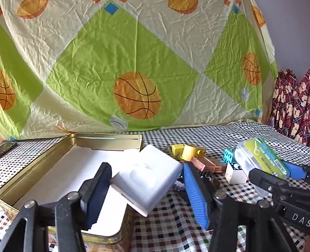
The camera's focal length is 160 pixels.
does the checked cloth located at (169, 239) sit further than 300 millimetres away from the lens No
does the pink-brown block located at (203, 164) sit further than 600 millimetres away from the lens No
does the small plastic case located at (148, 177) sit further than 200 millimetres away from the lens No
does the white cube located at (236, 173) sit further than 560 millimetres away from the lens No
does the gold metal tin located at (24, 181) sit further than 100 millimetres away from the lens Yes
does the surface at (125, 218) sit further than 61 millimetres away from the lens Yes
